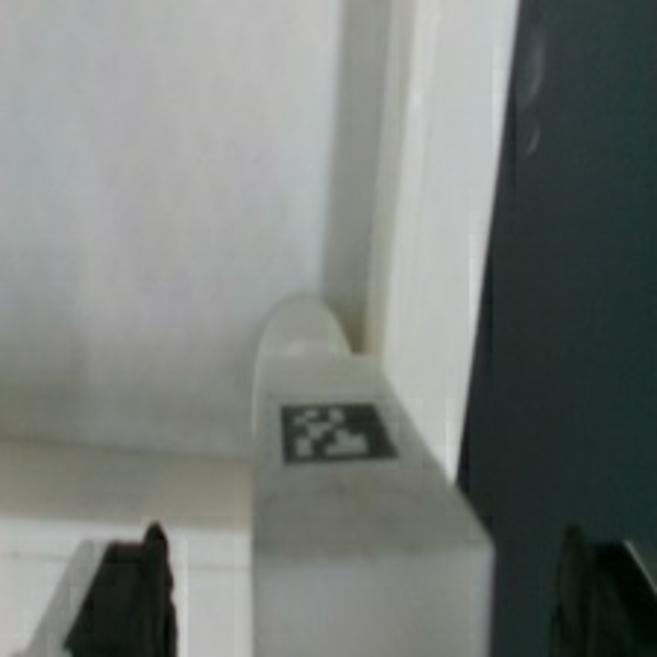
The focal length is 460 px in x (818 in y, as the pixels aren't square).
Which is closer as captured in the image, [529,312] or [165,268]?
[165,268]

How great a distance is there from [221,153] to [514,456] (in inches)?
4.89

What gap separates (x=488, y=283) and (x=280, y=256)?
0.241ft

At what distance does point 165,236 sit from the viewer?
0.14m

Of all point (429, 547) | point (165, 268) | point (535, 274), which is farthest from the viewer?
point (535, 274)

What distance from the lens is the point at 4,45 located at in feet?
0.41

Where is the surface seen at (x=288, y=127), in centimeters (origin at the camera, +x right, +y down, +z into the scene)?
(-1.3, -3.3, 14.1)

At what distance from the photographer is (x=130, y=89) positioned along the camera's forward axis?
13.2cm

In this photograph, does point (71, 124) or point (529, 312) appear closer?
point (71, 124)

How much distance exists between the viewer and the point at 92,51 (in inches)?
5.09

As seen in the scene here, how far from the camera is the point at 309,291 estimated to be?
0.492 feet

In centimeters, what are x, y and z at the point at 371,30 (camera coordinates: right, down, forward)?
(1.1, -5.0, 14.0)

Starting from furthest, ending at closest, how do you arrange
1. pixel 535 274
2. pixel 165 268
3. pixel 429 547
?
pixel 535 274 > pixel 165 268 > pixel 429 547

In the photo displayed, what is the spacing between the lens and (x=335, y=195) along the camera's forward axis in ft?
0.48

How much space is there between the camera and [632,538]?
7.68 inches

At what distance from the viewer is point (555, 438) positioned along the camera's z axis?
7.08 inches

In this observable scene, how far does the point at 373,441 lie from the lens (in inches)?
3.38

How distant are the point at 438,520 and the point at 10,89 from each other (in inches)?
5.18

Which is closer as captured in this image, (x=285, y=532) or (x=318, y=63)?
(x=285, y=532)

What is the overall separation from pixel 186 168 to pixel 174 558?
0.209 ft

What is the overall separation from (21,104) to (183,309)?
0.175 feet

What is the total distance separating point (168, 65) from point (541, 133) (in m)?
0.12

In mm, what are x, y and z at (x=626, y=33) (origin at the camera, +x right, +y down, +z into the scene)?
(99, -55, 156)
